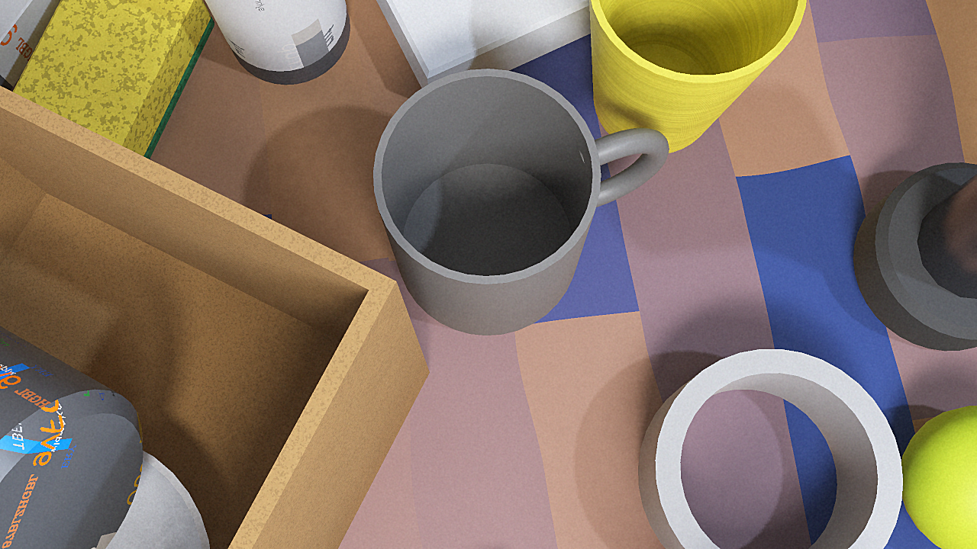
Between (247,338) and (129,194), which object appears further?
(247,338)

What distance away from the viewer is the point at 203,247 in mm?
381

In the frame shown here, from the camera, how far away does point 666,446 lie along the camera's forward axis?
0.401 meters

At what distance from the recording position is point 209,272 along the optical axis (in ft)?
1.488

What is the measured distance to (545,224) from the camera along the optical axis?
1.536 feet

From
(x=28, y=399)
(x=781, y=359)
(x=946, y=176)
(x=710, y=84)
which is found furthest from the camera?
(x=946, y=176)

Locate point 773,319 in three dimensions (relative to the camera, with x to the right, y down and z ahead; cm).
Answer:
(12.7, 2.0, 46.2)

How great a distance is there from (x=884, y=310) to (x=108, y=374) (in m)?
0.339

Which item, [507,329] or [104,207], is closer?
[104,207]

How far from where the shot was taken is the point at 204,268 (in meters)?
0.449

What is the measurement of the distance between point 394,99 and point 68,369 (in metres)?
0.200

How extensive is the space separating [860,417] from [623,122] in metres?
0.156

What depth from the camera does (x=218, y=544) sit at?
0.435 m

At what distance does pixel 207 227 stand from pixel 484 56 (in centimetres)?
17.9

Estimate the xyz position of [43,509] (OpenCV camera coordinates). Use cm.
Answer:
(-14.6, 7.8, 34.1)

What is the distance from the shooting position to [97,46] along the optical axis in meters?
0.458

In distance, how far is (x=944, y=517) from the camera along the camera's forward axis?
398 mm
